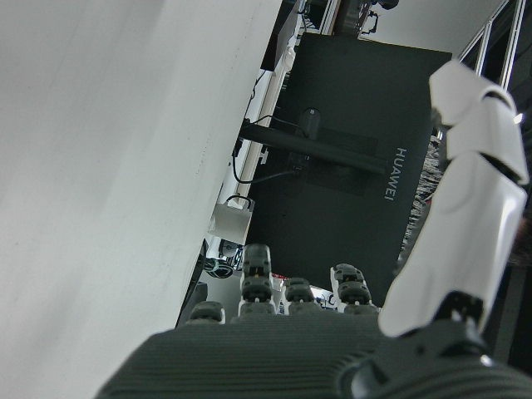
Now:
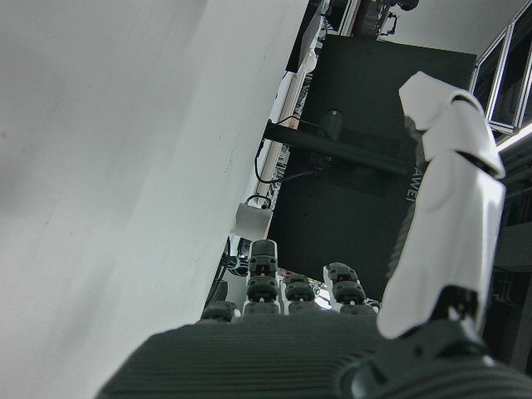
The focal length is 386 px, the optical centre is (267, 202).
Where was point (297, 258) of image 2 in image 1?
[279, 258]
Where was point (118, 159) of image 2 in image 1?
[70, 162]
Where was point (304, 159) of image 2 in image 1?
[283, 158]
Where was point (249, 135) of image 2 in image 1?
[223, 135]
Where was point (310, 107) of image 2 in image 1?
[288, 106]
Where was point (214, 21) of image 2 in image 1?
[176, 17]
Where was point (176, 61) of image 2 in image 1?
[134, 59]
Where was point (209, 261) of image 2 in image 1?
[183, 264]
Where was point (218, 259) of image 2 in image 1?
[193, 262]
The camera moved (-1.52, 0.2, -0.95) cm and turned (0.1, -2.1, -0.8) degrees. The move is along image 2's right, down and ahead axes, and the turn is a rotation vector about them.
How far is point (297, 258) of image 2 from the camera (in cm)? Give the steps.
In image 1: (279, 258)
Lens distortion: small
Without the rotation = (279, 258) rotated by (-0.1, 2.1, 0.8) degrees = (292, 259)
Shift in x = 292 - 297 = -5 px, too small to triangulate
Depth ~ 81.7 cm
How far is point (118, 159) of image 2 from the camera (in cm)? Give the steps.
In image 1: (70, 162)
Lens distortion: small
Without the rotation = (70, 162) rotated by (-0.1, 2.1, 0.8) degrees = (88, 161)
Shift in x = 88 - 118 = -30 px
Pixels from centre = 88 - 267 = -179 px
Depth = (focal length * move right - pixels from centre * move ahead) / shift = (386 * (-1.52) - (-179) * (-0.95)) / (-30) = (-586.72 - 170.05) / (-30) = -756.77 / (-30) = 25.2 cm
